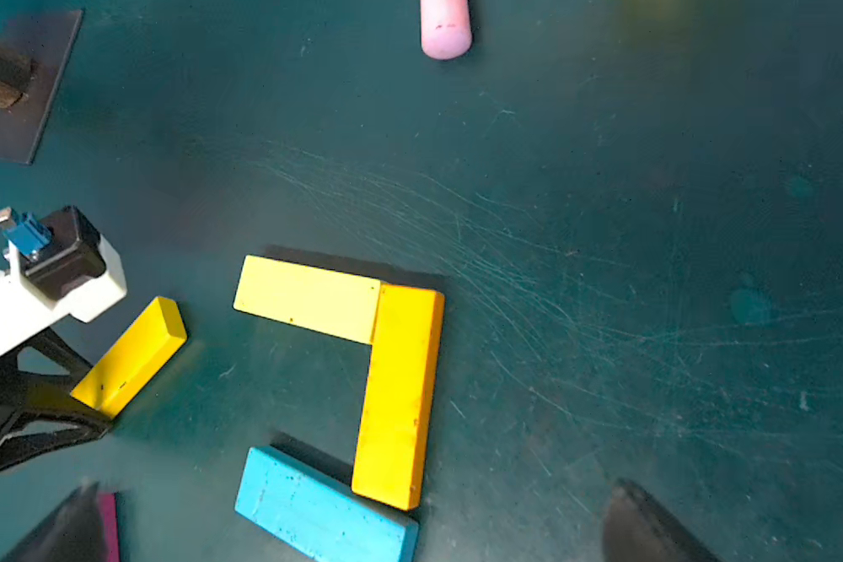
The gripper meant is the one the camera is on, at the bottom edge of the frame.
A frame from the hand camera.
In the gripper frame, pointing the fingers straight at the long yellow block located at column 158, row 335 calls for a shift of 0.11 m left and 0.13 m down.
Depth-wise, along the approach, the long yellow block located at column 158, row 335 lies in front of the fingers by 0.22 m.
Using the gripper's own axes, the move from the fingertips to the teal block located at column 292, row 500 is 0.02 m left, 0.15 m down and 0.12 m forward.
